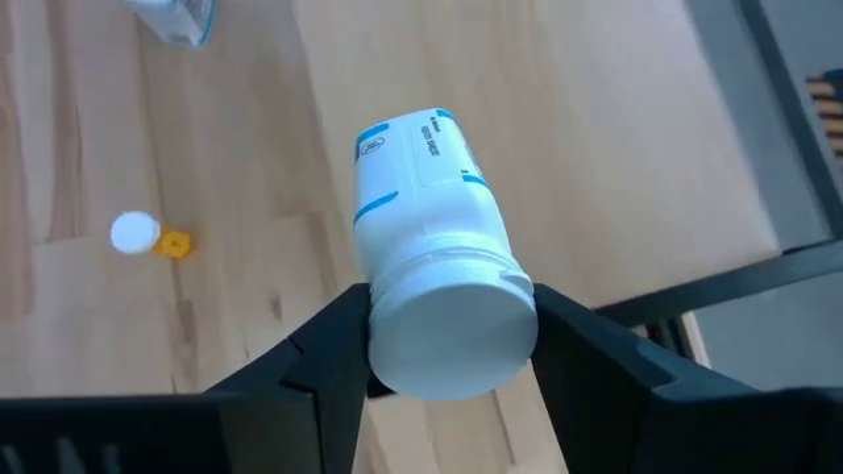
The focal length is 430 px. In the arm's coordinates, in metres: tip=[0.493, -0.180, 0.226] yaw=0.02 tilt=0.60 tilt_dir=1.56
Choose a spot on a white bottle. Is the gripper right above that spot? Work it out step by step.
White bottle: at (428, 210)
Going straight down, the gripper lands at: (459, 308)
Error right in the picture ≈ -0.009 m
Error up in the picture ≈ 0.023 m
Picture right, in the arm's axes = (cos(yaw), sin(yaw)) = (cos(0.02), sin(0.02)) = (1.000, 0.020)
Picture up, in the arm's axes = (-sin(yaw), cos(yaw)) = (-0.020, 1.000)
Move = error right × picture right + error up × picture up = -0.009 × (1.000, 0.020) + 0.023 × (-0.020, 1.000) = (-0.009, 0.023) m
New position = tip + move = (0.493, -0.180) + (-0.009, 0.023) = (0.484, -0.157) m
Distance to move = √((-0.009)² + 0.023²) = 0.025 m
Lined up (within 0.02 m)? 0.025 ≥ 0.02, so no
